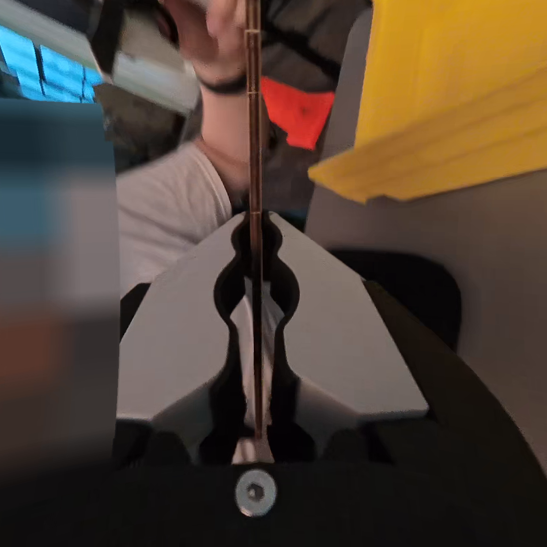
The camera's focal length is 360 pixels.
Between pixel x=267, y=384 and the sheet located at x=253, y=106, the more distant from the lens is pixel x=267, y=384.
Of pixel x=405, y=178 and pixel x=158, y=124, the one farther from the camera is pixel x=158, y=124.
Pixel x=174, y=314 is at a depth of 8.6 cm.
As for pixel x=118, y=109 and pixel x=511, y=34, the farther away is pixel x=118, y=109.
